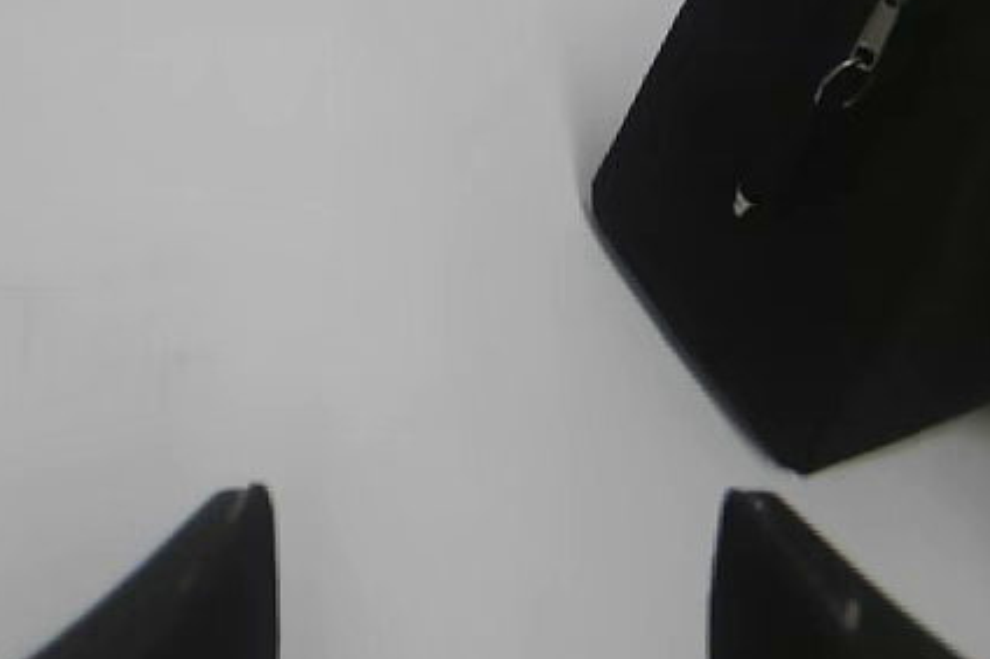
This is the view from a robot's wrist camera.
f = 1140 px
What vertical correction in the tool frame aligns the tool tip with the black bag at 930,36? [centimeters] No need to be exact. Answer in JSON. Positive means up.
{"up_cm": 2}
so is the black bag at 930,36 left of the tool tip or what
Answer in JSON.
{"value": false}
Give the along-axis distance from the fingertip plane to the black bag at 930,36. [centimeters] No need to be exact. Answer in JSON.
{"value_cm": 24}
